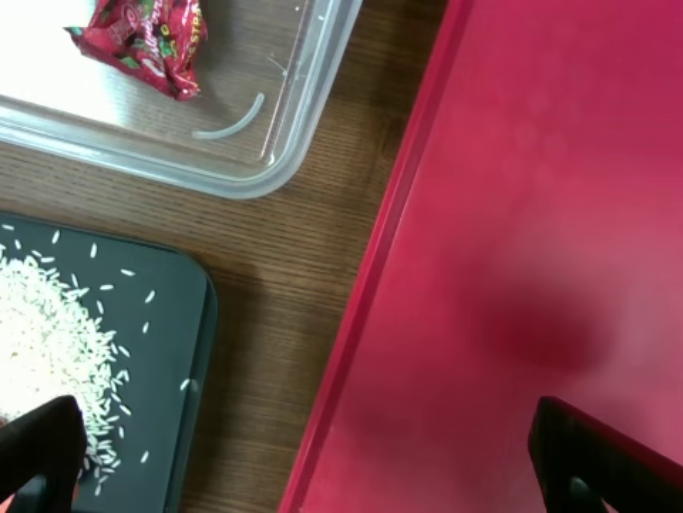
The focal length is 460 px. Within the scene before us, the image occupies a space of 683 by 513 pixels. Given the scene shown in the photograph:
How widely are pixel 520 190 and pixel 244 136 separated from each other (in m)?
0.14

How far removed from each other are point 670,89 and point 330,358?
0.22 m

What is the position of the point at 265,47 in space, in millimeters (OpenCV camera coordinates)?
(-36, -98, 215)

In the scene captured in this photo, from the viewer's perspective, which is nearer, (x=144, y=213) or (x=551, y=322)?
(x=144, y=213)

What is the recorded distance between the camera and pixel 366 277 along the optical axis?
0.24 metres

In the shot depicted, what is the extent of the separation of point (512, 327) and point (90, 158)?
0.23m

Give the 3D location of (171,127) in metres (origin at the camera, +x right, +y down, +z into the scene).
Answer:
(-0.081, -0.061, 0.214)

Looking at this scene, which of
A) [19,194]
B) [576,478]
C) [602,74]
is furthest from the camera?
[602,74]

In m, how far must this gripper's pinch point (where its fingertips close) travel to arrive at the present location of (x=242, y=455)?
0.17

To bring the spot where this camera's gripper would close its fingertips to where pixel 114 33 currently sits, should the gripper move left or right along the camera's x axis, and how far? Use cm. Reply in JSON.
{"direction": "left", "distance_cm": 8.0}

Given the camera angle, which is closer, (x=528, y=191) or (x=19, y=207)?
(x=19, y=207)

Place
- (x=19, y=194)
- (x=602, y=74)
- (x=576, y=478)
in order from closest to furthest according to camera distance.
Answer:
(x=576, y=478), (x=19, y=194), (x=602, y=74)

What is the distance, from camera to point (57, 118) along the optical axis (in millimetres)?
206

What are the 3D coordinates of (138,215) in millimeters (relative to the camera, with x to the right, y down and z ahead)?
(-99, -20, 219)

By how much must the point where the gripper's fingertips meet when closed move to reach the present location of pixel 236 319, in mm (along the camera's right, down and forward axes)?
(-47, -1, 140)

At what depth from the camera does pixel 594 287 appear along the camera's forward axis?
0.844ft

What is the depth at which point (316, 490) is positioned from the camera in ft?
0.83

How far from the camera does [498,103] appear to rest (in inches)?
9.23

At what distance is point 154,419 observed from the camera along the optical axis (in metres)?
0.23

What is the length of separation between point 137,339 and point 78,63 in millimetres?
133

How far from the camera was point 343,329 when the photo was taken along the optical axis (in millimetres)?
243

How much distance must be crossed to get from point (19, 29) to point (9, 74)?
0.81 inches

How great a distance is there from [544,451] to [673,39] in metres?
0.24

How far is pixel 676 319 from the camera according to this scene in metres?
0.27

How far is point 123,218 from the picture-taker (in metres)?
0.22

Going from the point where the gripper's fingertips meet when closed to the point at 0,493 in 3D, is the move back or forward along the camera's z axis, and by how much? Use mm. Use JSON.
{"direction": "back", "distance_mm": 28}

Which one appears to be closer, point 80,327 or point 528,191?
point 80,327
